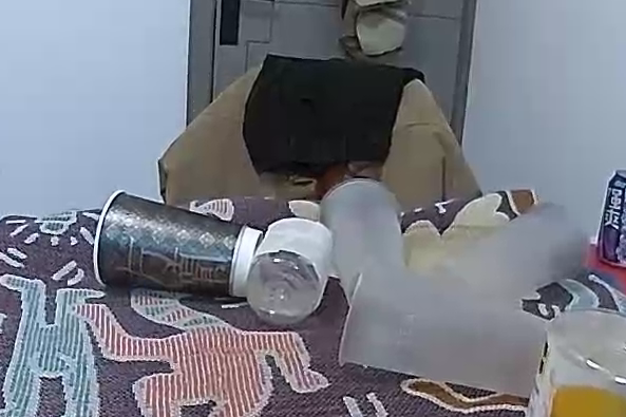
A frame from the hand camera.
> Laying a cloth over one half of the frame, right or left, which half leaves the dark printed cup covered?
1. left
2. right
1
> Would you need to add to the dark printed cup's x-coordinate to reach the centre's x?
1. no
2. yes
2
